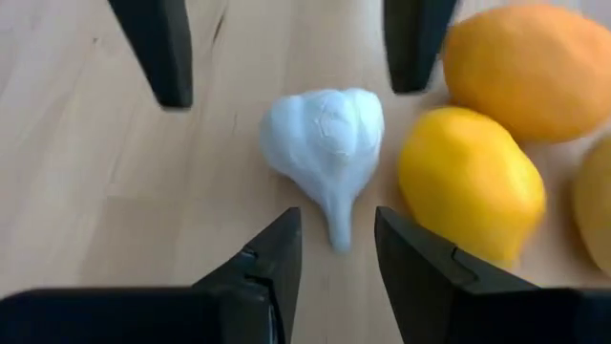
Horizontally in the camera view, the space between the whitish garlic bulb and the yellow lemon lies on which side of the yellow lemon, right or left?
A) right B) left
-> B) left
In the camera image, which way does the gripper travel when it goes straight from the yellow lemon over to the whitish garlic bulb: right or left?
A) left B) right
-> A) left
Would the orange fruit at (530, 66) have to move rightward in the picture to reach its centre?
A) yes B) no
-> B) no
